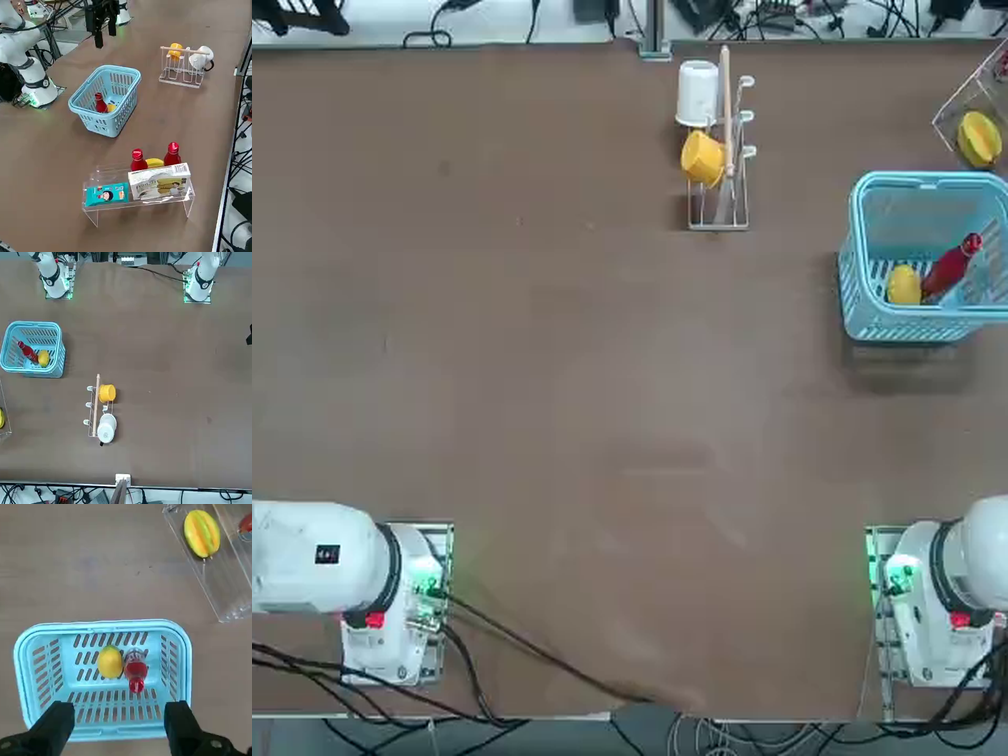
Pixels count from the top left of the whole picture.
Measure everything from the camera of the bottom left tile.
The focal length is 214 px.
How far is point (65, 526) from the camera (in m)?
0.50
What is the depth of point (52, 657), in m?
0.50
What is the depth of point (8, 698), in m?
0.58
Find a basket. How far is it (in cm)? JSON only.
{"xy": [102, 675], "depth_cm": 53.1}
